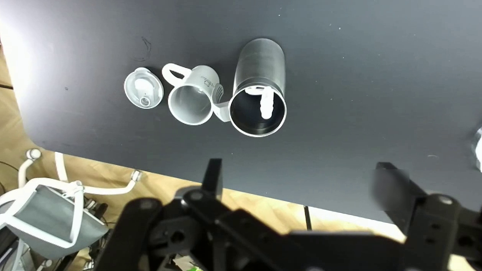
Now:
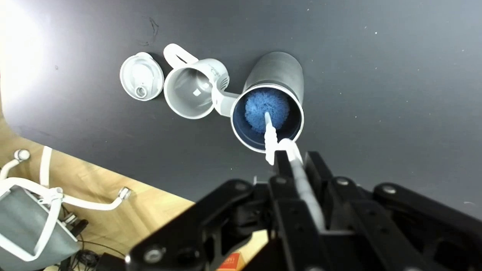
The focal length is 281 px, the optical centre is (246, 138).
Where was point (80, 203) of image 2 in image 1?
[98, 191]
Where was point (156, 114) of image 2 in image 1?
[160, 117]
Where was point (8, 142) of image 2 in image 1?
[18, 143]
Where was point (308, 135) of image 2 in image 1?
[293, 119]
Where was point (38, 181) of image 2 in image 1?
[57, 177]
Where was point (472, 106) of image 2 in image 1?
[427, 79]
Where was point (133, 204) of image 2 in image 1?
[146, 184]
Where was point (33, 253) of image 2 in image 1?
[70, 241]
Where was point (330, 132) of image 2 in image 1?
[311, 114]
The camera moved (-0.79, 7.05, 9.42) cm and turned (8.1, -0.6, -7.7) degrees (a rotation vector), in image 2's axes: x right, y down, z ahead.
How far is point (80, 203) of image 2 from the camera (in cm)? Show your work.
In image 1: (98, 191)
Lens distortion: small
With the camera's turn undone = (98, 191) rotated by (-8.1, 0.6, 7.7) degrees = (88, 212)
Shift in y = 212 - 203 = 9 px, too small to triangulate
Depth: about 139.7 cm
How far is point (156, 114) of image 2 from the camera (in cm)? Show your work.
In image 1: (160, 117)
Lens distortion: small
With the camera's turn undone = (160, 117) rotated by (-8.1, 0.6, 7.7) degrees = (164, 146)
Shift in y = 146 - 114 = 32 px
Pixels from centre = 146 - 138 = 8 px
Depth = (focal length * move down - pixels from centre * move ahead) / shift = (281 * 7.05 - 8 * 9.42) / 32 = (1981.05 - 75.36) / 32 = 1905.69 / 32 = 59.6 cm
